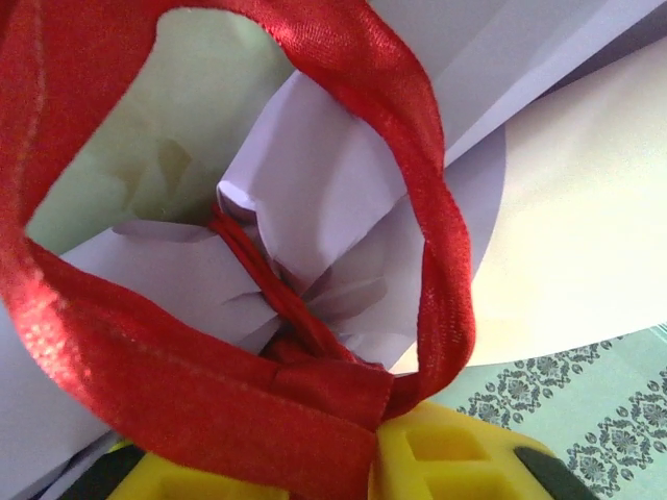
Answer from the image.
How distant is the big ribbon at pixel <208, 385> from the point at <649, 371>? Report lengths in m.
=> 0.749 m
Between the big ribbon at pixel <208, 385> and the point at <219, 60>, which is at greater depth?
=> The point at <219, 60>
How far does the point at <649, 371> lie from the point of view of this shot? Report lengths in m.
=> 0.600 m
Distance of the point at <204, 48> from the lens? Report lengths in m.
=> 0.082 m
What distance separates the point at <353, 147> from the camera? Report lengths in m.
=> 0.083 m
